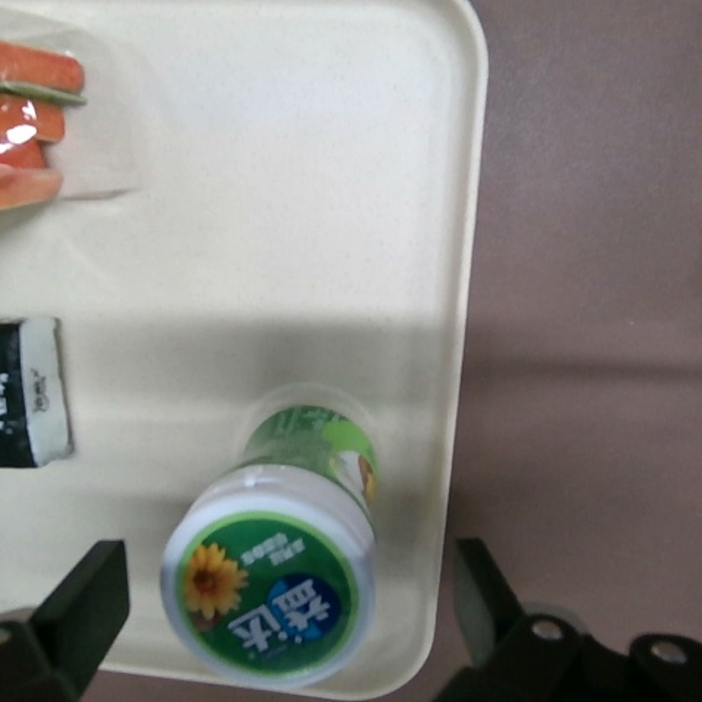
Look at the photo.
### I need the distance between the fingertips and the cream-beige rectangular tray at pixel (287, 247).
A. 47 cm
B. 5 cm
C. 10 cm
D. 22 cm
C

